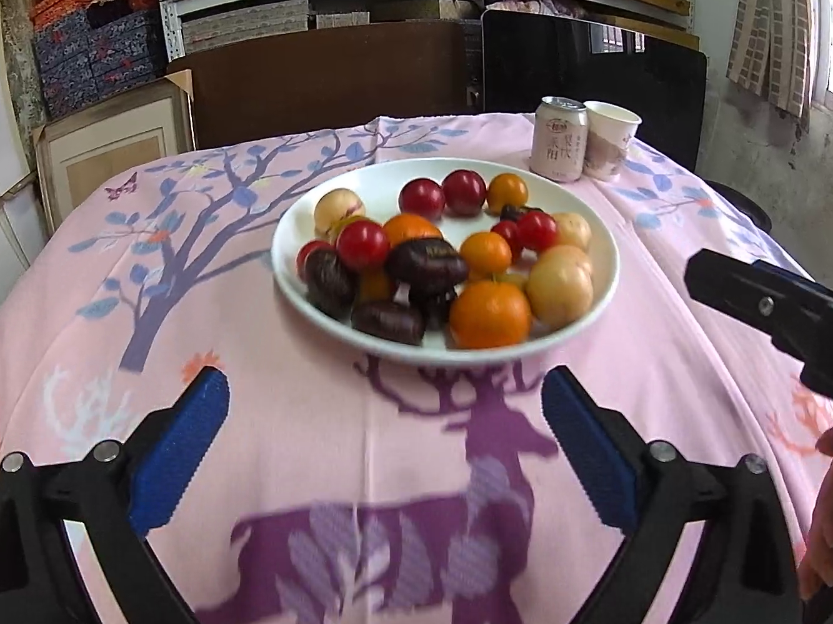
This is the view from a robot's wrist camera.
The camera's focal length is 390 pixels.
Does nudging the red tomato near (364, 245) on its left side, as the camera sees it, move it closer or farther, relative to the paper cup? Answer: closer
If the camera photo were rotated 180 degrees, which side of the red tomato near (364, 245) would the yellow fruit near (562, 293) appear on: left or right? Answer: left
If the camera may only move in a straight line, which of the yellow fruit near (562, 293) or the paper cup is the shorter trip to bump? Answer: the yellow fruit
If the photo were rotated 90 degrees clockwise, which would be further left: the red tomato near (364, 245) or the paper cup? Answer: the red tomato
